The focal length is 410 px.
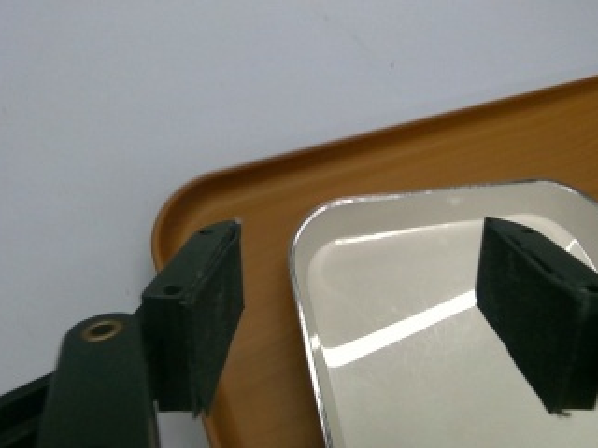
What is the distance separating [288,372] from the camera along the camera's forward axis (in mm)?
146

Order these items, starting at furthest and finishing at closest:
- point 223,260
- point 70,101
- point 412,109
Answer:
point 412,109 → point 70,101 → point 223,260

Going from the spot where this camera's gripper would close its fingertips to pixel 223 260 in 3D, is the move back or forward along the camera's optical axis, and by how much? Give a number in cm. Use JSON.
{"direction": "back", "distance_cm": 2.9}

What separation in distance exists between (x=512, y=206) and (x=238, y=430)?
15.9 centimetres

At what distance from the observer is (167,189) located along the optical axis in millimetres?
191

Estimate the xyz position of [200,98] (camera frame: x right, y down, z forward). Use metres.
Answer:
(-0.054, -0.070, 0.229)

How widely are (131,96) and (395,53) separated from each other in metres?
0.171

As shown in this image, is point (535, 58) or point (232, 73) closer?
point (232, 73)

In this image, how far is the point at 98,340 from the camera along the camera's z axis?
6.3 cm

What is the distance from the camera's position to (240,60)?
0.253 metres

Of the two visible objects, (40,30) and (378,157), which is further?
(40,30)

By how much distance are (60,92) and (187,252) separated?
0.624 ft

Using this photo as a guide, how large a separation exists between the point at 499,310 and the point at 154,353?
0.236ft

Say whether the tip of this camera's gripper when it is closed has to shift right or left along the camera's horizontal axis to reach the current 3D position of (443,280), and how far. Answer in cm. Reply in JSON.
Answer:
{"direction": "right", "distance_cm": 4.7}

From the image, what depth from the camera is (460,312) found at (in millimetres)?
164

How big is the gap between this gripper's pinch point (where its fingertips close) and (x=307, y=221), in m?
0.058

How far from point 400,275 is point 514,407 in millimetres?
64

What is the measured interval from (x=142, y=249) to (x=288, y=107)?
0.114 meters

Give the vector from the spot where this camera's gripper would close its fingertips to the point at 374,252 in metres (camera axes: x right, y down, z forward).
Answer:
(0.018, 0.005, 0.065)

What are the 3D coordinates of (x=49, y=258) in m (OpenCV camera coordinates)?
(-0.100, 0.014, 0.167)

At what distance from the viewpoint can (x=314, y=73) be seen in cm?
25.2

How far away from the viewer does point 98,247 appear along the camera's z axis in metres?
0.171

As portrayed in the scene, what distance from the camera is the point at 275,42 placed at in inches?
10.54

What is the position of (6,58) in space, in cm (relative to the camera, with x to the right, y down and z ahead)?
(-16.3, -9.2, 23.4)

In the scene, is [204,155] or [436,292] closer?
[436,292]

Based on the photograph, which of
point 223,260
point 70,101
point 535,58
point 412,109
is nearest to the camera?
point 223,260

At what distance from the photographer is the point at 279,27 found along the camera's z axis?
0.279m
